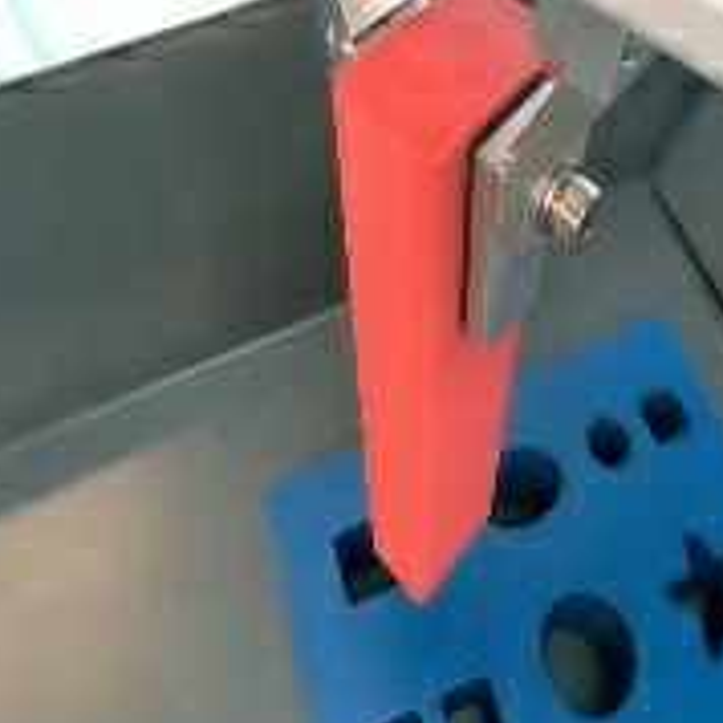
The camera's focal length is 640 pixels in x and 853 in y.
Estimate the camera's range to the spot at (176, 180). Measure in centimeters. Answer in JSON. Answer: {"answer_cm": 35.0}
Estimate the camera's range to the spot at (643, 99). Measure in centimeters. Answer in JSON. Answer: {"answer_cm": 41.1}
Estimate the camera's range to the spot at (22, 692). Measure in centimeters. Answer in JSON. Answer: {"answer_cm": 33.7}
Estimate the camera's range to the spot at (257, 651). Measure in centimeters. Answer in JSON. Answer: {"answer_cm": 33.4}
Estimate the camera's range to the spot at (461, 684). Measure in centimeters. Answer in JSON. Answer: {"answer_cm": 27.1}
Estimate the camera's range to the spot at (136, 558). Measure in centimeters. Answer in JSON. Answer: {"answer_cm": 36.2}
